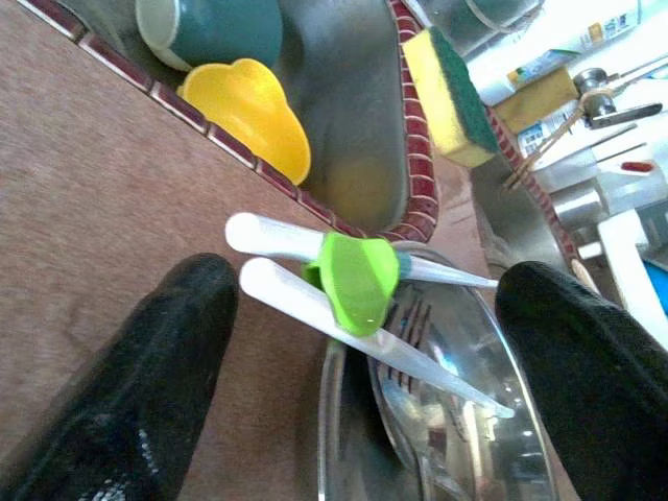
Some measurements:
Locate the tweezers with one point. Don't guess: give 'None' if it isn't shown.
(344, 303)

